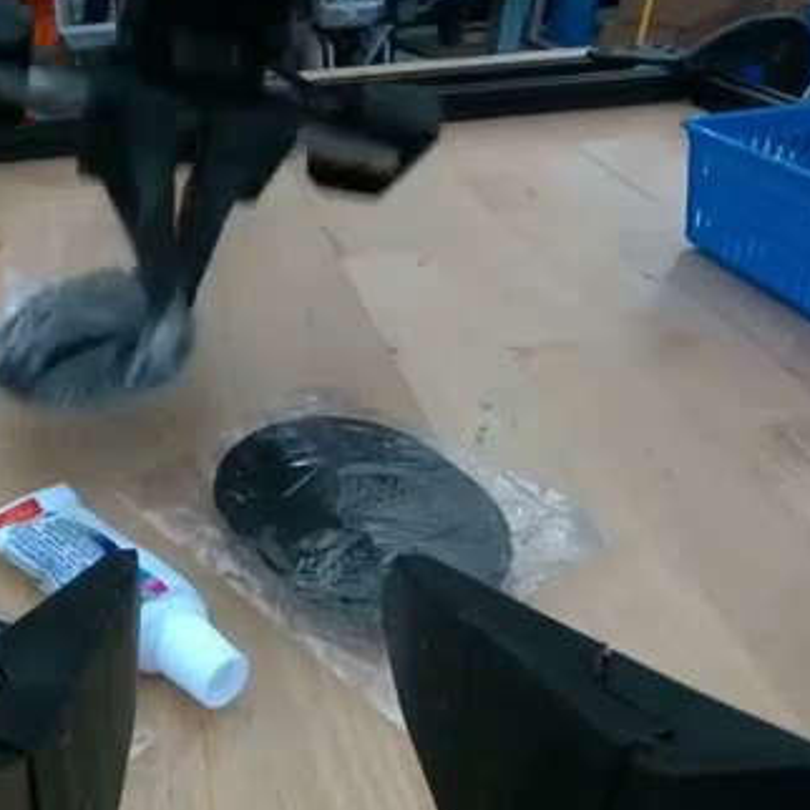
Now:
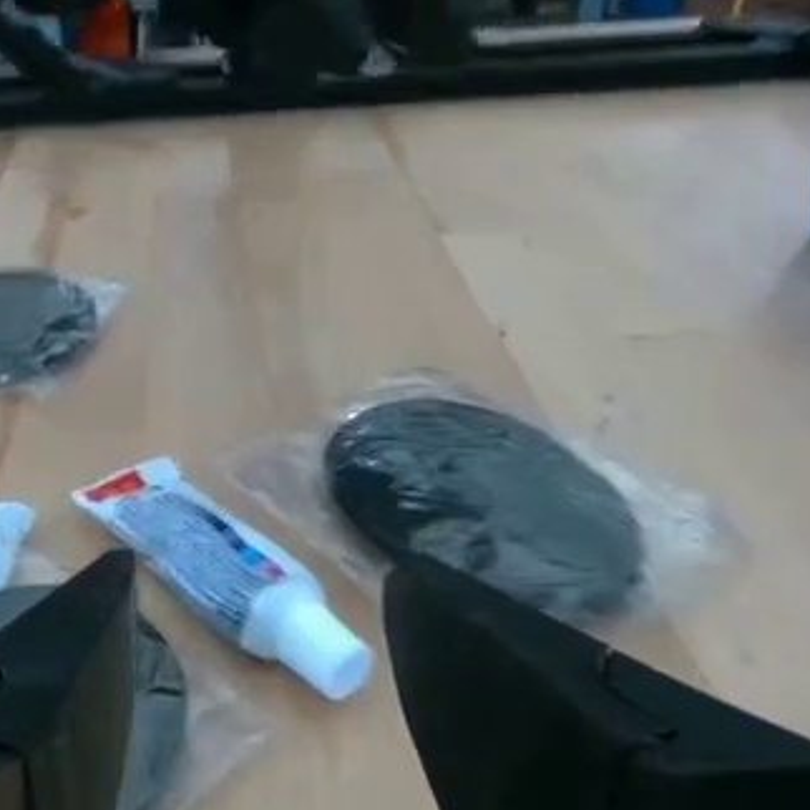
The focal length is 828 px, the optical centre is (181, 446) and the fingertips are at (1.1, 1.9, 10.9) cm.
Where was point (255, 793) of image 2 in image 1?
[139, 796]
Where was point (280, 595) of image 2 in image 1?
[163, 610]
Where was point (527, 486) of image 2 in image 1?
[406, 495]
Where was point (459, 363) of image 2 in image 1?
[350, 380]
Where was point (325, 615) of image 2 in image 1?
[205, 627]
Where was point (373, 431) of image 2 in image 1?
[263, 449]
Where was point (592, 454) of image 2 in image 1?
[469, 460]
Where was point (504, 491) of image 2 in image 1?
[384, 500]
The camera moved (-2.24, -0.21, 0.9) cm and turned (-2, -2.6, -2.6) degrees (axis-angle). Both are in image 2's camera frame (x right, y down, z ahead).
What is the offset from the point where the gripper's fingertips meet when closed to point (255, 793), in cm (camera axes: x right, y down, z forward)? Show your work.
In image 1: (139, 796)
Lens distortion: small
Corrected for the turn = (139, 796) rotated by (2, 2.6, 2.6) degrees = (162, 760)
Disparity in x = 162 − 255 = -93 px
Pixels from centre = 162 − 181 = -19 px
Depth = (focal length × move right − pixels from centre × move ahead) / disparity = (828 × (-2.24) − (-19) × 0.9) / (-93) = (-1854.72 − (-17.1)) / (-93) = -1837.62 / (-93) = 19.8 cm
Right of the camera = (x − centre x) × depth / focal length = (255 − 181) × 19.8 / 828 = 1.8 cm
Down from the camera = (y − centre y) × depth / focal length = (793 − 446) × 19.8 / 828 = 8.3 cm
Offset = (right, down, depth) − fingertips = (1.8, 8.3, 19.8) − (1.1, 1.9, 10.9) = (0.7, 6.4, 8.9) cm
Would closing now pinch that exact spot? no
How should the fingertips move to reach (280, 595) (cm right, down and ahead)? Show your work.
In image 1: (163, 610)
Lens distortion: small
Corrected for the turn = (163, 610) rotated by (2, 2.6, 2.6) degrees = (194, 580)
Disparity in x = 194 − 280 = -86 px
Pixels from centre = 194 − 181 = 13 px
Depth = (focal length × move right − pixels from centre × move ahead) / disparity = (828 × (-2.24) − 13 × 0.9) / (-86) = (-1854.72 − 11.7) / (-86) = -1866.42 / (-86) = 21.7 cm
Right of the camera = (x − centre x) × depth / focal length = (280 − 181) × 21.7 / 828 = 2.6 cm
Down from the camera = (y − centre y) × depth / focal length = (595 − 446) × 21.7 / 828 = 3.9 cm
Offset = (right, down, depth) − fingertips = (2.6, 3.9, 21.7) − (1.1, 1.9, 10.9) = (1.5, 2.0, 10.8) cm
Would closing now pinch that exact spot? no
